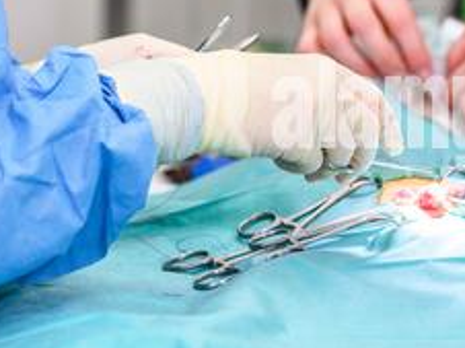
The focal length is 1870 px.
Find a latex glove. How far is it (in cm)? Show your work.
Pixel: (262, 110)
Endpoints: (118, 89), (400, 132)
Apparent size = √((400 - 118)² + (132 - 89)²) = 285 px
Physical size ≈ 19.1 cm
Depth = focal length × physical size / apparent size = 1870 × 19.1 / 285 = 125.3 cm
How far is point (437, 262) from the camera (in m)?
1.251
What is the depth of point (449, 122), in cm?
148.2
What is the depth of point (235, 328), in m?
1.164
